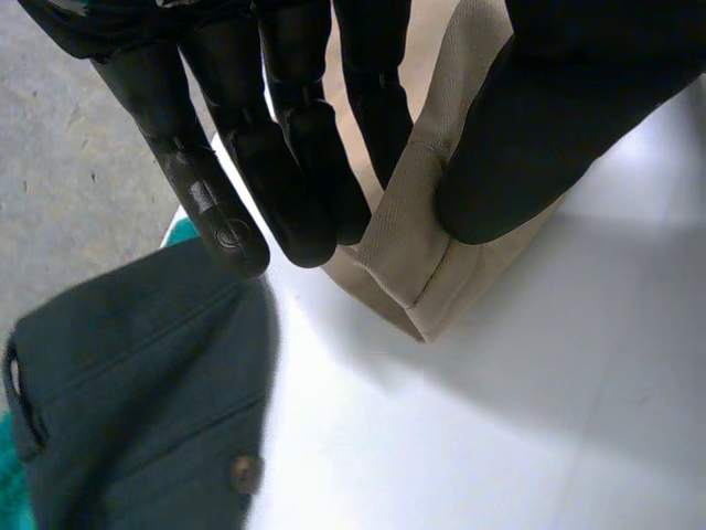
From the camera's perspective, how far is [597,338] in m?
0.112

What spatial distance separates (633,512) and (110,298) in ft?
0.650

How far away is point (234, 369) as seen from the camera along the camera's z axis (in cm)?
20.7

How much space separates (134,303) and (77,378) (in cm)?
3.8

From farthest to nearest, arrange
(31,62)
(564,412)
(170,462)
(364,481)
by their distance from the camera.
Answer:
(31,62) → (170,462) → (364,481) → (564,412)

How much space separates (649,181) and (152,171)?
541 millimetres

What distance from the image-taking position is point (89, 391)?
0.182m

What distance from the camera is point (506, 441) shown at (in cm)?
11.9

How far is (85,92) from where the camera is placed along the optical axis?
1.588 feet

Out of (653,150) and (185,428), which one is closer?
(653,150)

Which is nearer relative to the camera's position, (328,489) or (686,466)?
(686,466)

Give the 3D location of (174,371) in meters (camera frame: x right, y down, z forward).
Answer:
(-0.083, 0.047, 0.199)

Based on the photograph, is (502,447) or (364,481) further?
(364,481)

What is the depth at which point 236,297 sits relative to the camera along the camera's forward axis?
0.225 m

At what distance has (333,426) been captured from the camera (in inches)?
6.66

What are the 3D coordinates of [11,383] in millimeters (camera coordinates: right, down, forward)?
(-140, 47, 176)

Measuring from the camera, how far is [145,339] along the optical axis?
0.643ft

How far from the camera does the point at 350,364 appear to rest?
178 mm

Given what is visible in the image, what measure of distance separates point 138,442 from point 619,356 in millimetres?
182

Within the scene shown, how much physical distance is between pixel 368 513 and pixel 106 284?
0.145 metres

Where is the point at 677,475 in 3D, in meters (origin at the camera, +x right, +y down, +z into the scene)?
(0.068, 0.044, 0.091)

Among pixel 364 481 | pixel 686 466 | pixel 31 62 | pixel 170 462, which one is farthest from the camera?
pixel 31 62

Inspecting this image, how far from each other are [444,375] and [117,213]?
1.653 ft
